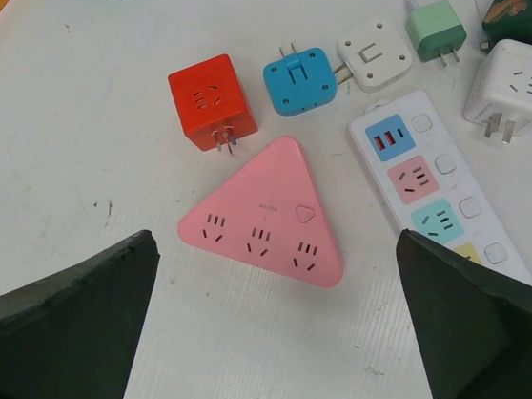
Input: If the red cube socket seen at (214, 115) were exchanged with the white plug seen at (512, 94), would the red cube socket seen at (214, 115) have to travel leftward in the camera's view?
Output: no
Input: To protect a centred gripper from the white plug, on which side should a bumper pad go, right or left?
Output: right
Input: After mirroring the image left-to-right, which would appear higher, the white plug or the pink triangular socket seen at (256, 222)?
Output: the white plug
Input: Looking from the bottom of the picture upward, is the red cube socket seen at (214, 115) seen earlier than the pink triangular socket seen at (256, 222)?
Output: no
